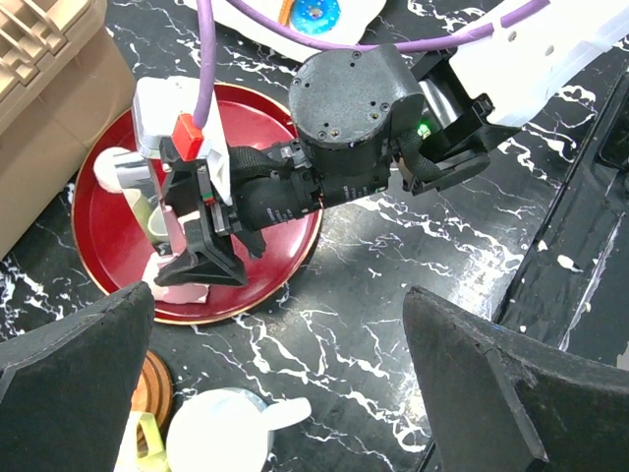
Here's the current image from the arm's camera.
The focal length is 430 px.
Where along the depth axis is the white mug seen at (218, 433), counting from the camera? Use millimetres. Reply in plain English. The depth is 355 mm.
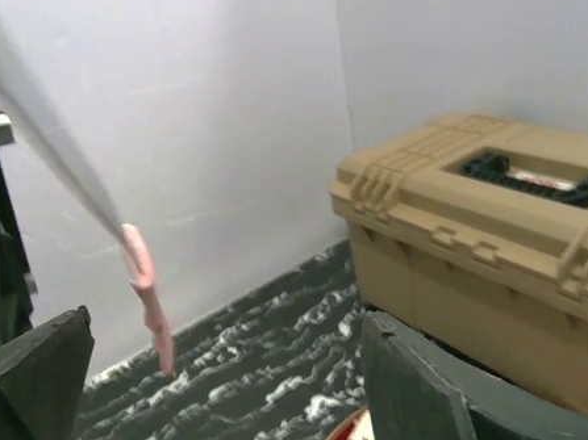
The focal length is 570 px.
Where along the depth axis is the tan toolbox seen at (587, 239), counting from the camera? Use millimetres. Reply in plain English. The depth is 474 mm.
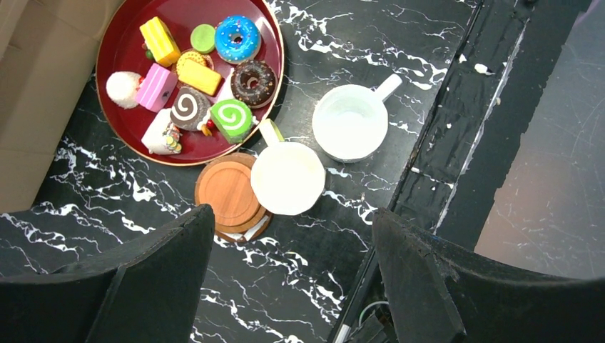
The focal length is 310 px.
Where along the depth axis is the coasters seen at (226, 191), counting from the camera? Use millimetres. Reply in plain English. The depth is 427 mm.
